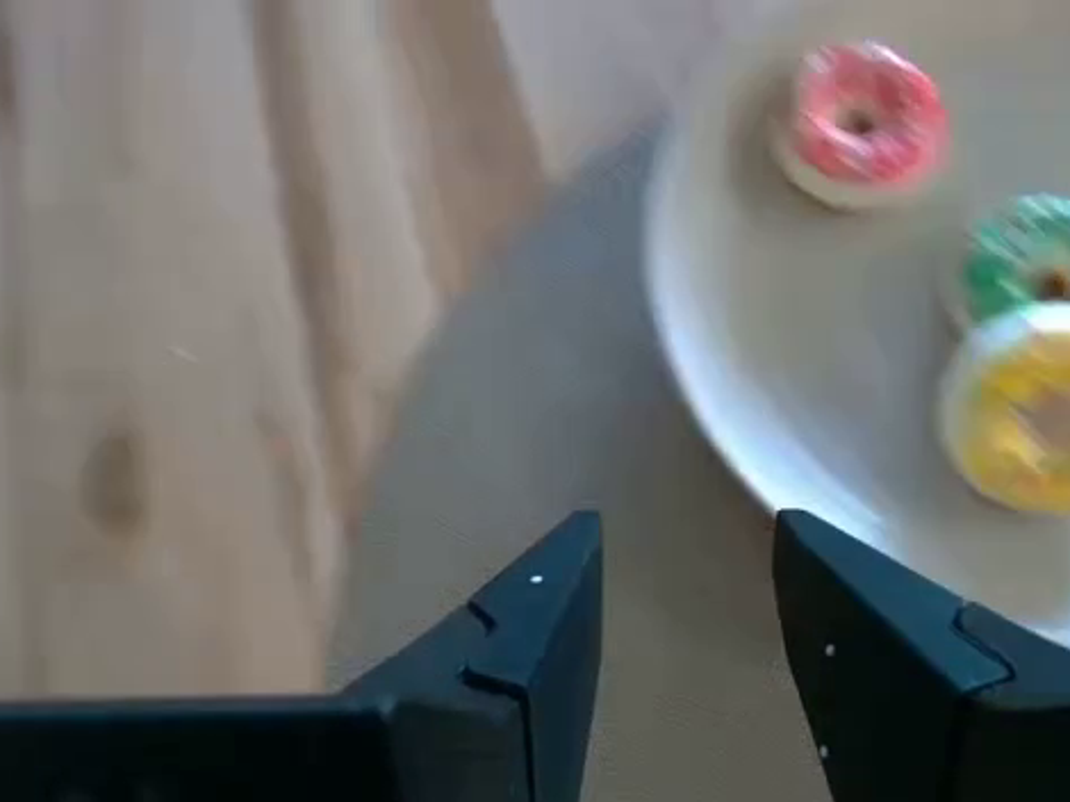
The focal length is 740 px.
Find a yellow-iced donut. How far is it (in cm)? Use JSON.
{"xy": [1059, 395], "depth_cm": 16.3}
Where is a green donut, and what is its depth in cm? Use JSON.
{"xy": [1055, 251], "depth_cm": 18.6}
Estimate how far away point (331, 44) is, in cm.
26.5
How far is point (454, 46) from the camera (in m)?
0.26
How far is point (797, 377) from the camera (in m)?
0.20
